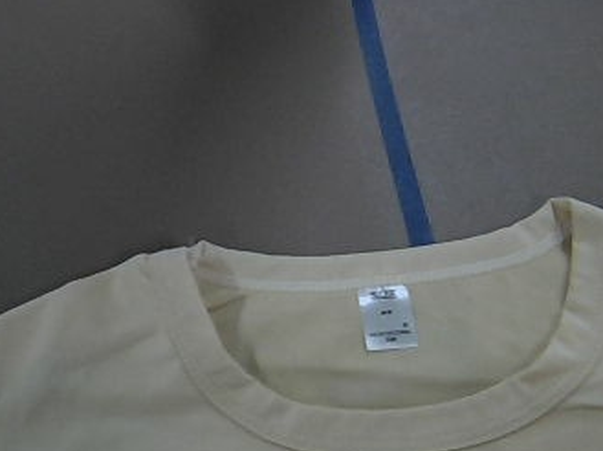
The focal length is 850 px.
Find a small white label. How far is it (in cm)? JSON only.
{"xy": [389, 321], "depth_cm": 34.0}
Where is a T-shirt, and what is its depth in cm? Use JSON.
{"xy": [490, 442], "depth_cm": 31.8}
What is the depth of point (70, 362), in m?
0.337
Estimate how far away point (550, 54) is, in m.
0.393
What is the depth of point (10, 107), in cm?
39.3
